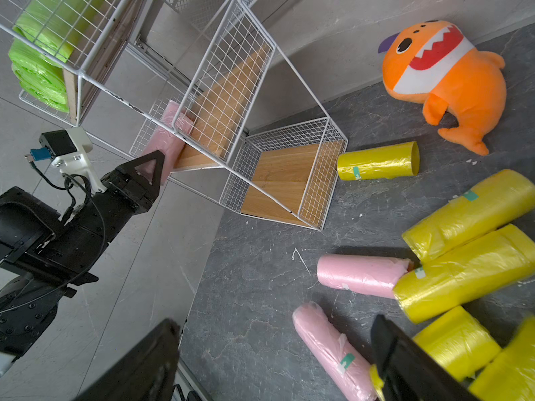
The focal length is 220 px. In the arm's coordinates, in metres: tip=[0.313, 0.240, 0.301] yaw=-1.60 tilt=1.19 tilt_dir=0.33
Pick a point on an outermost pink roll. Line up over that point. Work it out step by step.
Outermost pink roll: pixel (346, 366)
Where the gripper would land: (435, 352)
Gap right in the picture ≈ -0.099 m
Gap up in the picture ≈ -0.014 m
Picture right, in the arm's axes = (cos(yaw), sin(yaw)) = (cos(-1.60), sin(-1.60)) = (-0.029, -1.000)
Picture up, in the arm's axes = (-sin(yaw), cos(yaw)) = (1.000, -0.029)
Move = gap right × picture right + gap up × picture up = -0.099 × (-0.029, -1.000) + (-0.014) × (1.000, -0.029) = (-0.011, 0.099) m
Goal = tip + move = (0.313, 0.240) + (-0.011, 0.099) = (0.302, 0.339) m
Length of the move = √((-0.011)² + 0.099²) = 0.100 m
Already lined up (within 0.02 m)? 0.100 ≥ 0.02, so no
